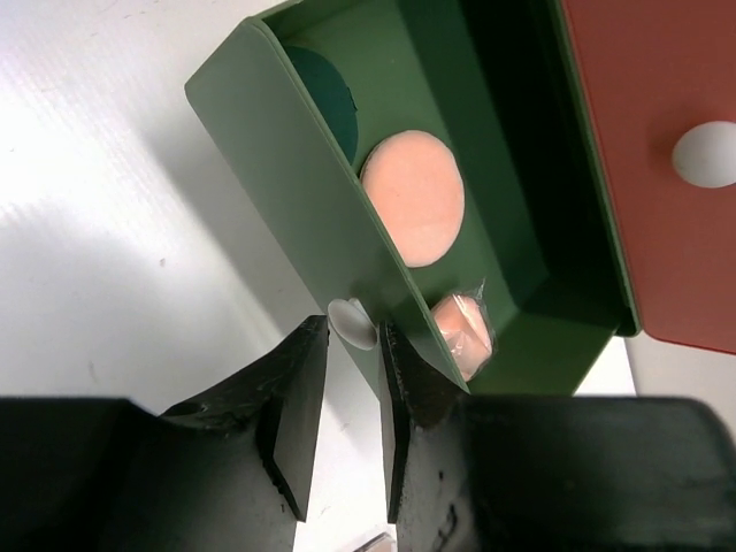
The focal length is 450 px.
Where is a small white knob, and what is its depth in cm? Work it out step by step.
Pixel: (704, 155)
Edges: (704, 123), (704, 186)
Size in pixels = 186 - 123 = 63 px
True size ~ 2.0 cm
Depth = focal length * true size / size in pixels = 450 * 2.0 / 63 = 14.3 cm
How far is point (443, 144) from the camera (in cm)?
20.5
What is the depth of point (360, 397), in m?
0.30
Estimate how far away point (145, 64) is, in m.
0.21
